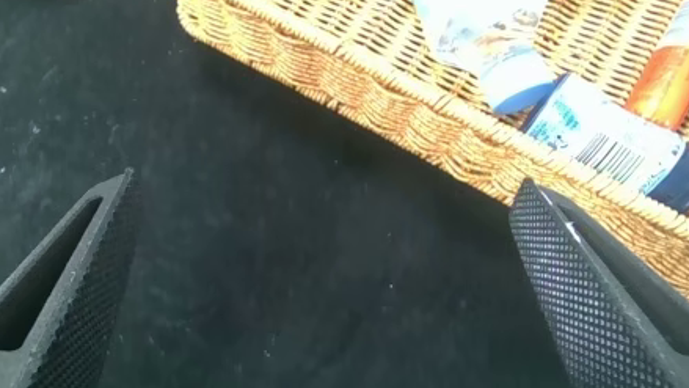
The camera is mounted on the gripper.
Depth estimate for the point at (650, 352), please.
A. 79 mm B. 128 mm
A
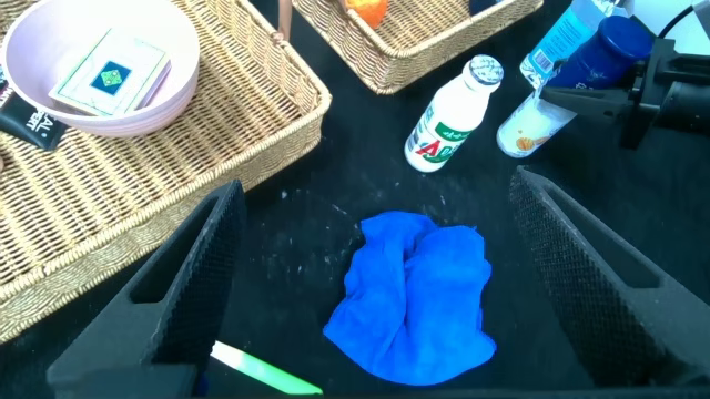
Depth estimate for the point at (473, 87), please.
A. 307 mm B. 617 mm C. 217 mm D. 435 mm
A
